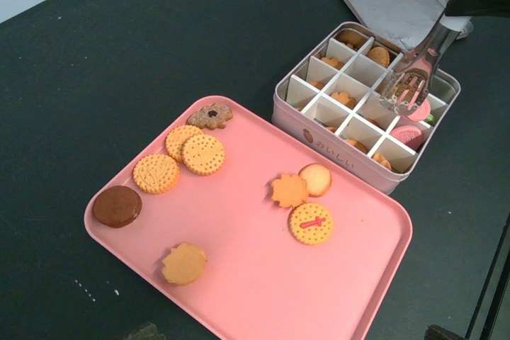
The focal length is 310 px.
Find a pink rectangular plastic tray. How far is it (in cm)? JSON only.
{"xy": [272, 282], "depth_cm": 31.1}
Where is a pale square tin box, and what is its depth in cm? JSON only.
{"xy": [329, 146], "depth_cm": 35.7}
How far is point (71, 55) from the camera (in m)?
0.418
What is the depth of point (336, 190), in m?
0.364
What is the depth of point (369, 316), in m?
0.299
